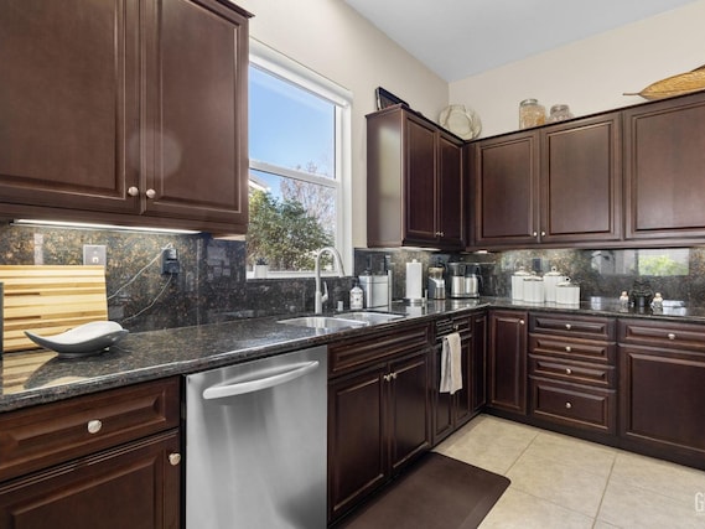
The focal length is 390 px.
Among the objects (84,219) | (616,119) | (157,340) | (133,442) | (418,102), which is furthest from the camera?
(418,102)

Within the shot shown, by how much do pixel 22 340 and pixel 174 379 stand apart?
2.01ft

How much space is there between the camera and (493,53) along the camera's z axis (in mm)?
3644

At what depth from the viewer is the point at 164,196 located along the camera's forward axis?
1.53m

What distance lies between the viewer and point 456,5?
9.61 ft

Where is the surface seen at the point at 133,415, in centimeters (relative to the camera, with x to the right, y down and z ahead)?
(-65, 45, 113)

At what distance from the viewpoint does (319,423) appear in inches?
67.0

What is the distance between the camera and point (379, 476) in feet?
6.83

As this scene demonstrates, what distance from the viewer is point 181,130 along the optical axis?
1582 mm

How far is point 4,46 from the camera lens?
1150 mm

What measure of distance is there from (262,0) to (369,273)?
1.93 m

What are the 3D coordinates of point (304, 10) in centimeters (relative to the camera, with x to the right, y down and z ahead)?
(-32, -169, 256)

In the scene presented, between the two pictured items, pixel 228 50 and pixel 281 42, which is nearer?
pixel 228 50

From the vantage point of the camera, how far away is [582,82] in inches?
136

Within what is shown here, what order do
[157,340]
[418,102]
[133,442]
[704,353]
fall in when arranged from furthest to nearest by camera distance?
[418,102]
[704,353]
[157,340]
[133,442]

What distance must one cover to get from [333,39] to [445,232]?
1.77 m

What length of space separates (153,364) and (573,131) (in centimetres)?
342

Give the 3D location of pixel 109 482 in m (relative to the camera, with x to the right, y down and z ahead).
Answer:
(-0.68, 0.61, 1.07)

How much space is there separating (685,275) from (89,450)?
3782 mm

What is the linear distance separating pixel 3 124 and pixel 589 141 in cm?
357

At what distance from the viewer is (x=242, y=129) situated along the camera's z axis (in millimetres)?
1821

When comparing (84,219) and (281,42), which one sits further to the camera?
(281,42)
